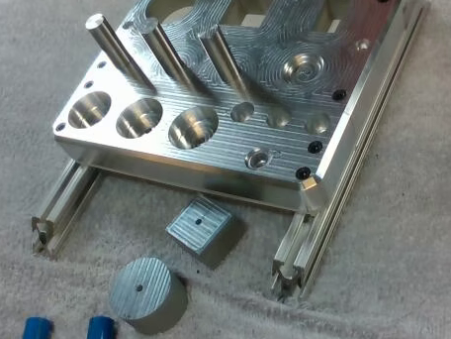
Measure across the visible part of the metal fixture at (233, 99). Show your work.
Actual span ≈ 23.4 cm
Endpoints: (99, 43), (365, 154)
Span in the image = √((365 − 99)² + (154 − 43)²) = 288 px
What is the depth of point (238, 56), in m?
0.478
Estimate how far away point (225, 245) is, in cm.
45.0
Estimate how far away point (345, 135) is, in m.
0.416
